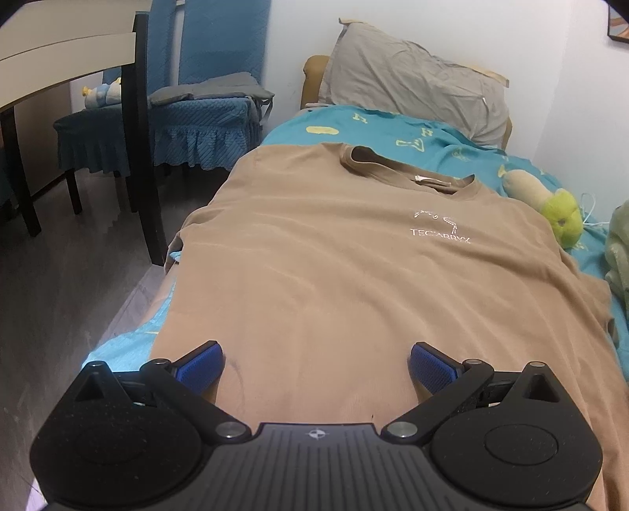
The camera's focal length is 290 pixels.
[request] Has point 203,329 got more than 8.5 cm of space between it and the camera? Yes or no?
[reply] yes
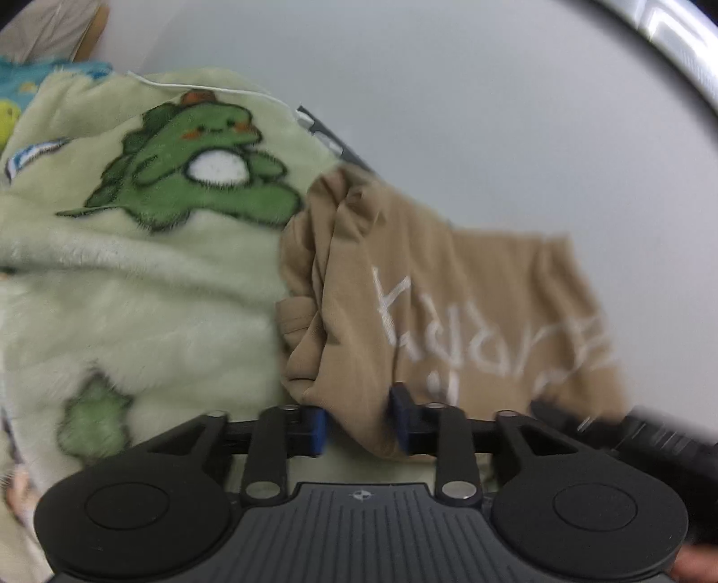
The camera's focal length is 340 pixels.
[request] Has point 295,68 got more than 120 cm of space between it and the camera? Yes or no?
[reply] no
